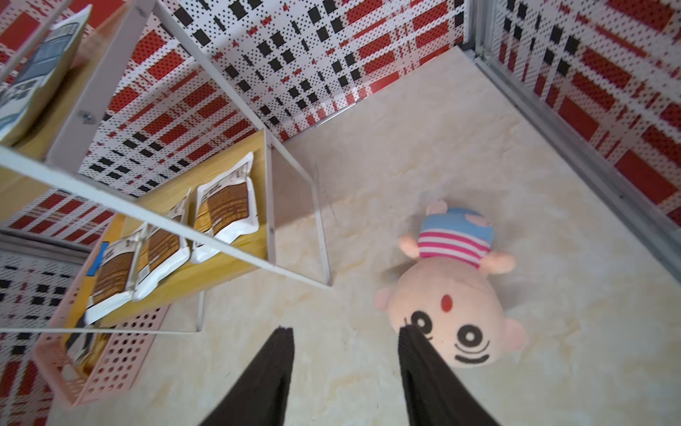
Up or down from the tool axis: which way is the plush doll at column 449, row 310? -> down
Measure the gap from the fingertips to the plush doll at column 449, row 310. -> 178 millimeters
